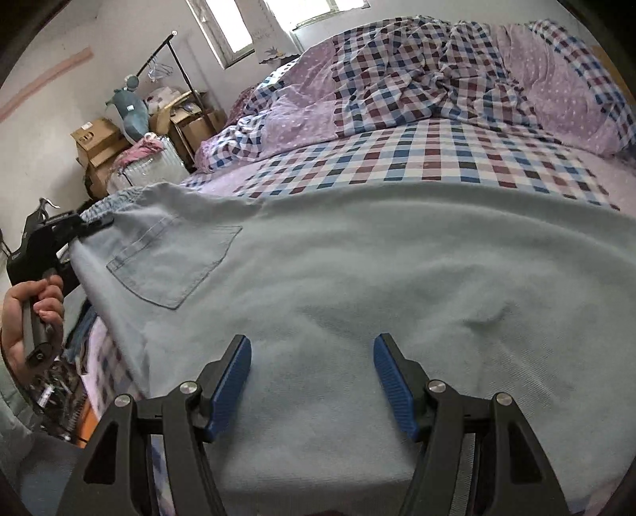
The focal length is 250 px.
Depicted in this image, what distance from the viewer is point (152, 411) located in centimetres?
6.3

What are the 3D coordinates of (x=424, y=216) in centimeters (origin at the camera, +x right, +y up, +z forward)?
(9.9, 5.3, 19.9)

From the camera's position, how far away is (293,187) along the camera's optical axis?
378mm

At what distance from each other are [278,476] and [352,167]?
37.8 centimetres

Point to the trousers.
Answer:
(358,270)

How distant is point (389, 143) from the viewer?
37.1cm

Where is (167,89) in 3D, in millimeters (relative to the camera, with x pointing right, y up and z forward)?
(-1004, 1288, 1091)

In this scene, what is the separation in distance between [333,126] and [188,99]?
123.7 cm

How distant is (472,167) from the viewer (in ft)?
0.801

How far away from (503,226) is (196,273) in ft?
0.966

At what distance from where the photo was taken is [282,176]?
0.442 meters

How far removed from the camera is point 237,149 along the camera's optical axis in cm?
64.2

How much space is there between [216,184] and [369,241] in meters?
0.567

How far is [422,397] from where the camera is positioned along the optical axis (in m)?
0.073

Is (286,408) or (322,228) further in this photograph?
(322,228)

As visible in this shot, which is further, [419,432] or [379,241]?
[379,241]

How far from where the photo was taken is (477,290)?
0.138 metres

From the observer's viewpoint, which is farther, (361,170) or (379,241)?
(361,170)
